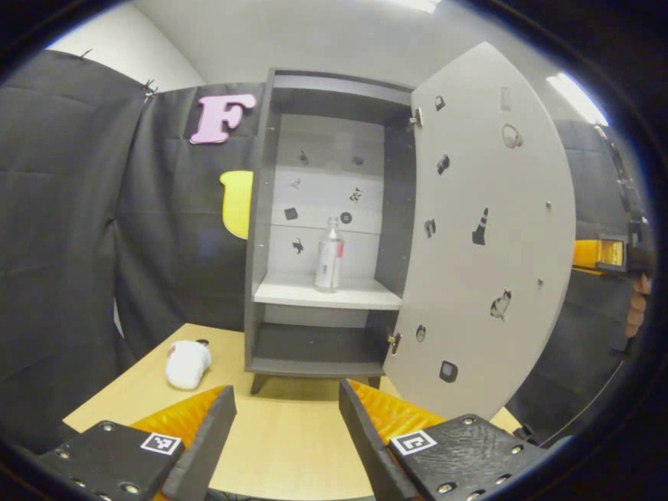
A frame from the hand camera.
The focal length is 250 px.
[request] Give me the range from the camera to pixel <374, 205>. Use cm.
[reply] 82.3
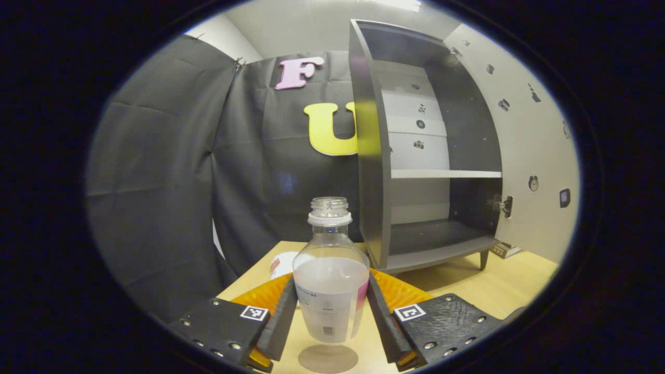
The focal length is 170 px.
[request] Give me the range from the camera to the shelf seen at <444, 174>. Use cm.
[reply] 27.6
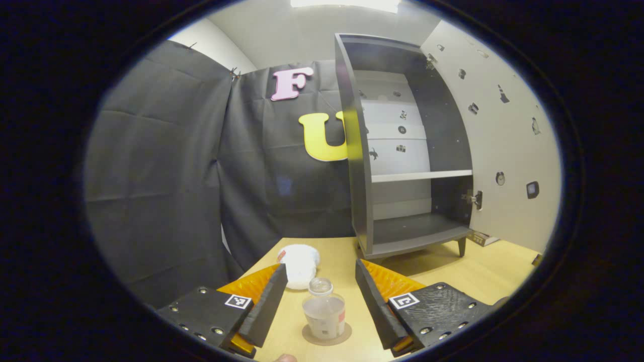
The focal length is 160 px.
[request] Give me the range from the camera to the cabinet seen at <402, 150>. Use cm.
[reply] 61.8
